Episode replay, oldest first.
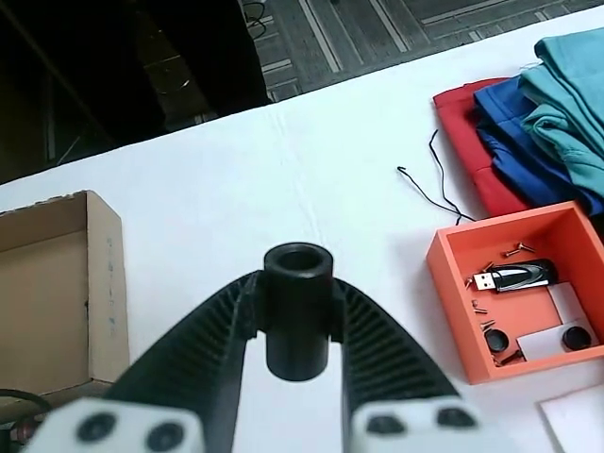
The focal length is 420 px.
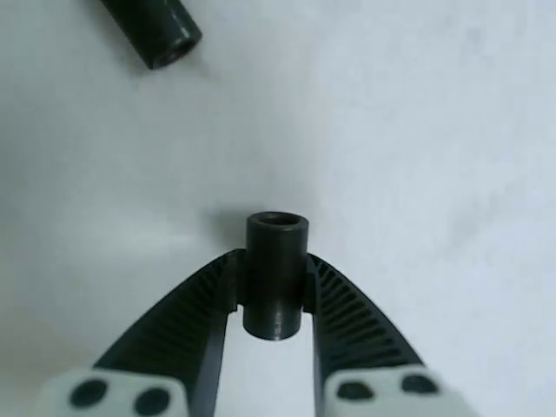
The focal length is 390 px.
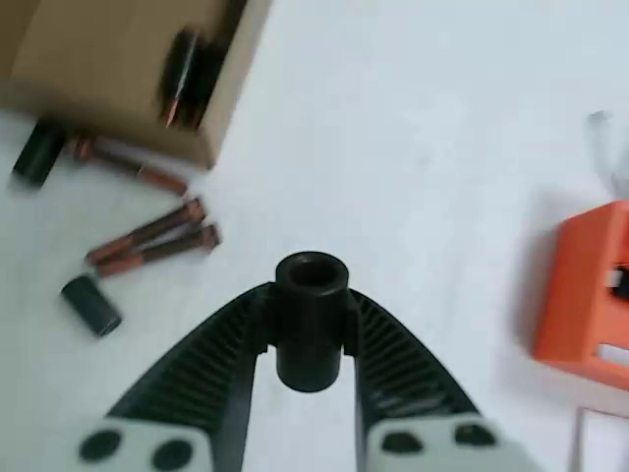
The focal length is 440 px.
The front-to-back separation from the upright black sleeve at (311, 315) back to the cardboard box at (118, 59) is 174 mm.
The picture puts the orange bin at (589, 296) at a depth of 261 mm.
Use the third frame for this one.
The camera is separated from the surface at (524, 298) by 300 mm.
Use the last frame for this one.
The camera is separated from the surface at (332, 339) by 126 mm.
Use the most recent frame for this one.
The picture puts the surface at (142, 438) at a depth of 75 mm.
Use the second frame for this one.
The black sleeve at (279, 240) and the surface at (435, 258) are 57 mm apart.
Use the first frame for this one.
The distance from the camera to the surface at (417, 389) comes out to 87 mm.
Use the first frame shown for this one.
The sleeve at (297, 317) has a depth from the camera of 126 mm.
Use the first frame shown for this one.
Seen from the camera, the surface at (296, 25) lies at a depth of 1418 mm.
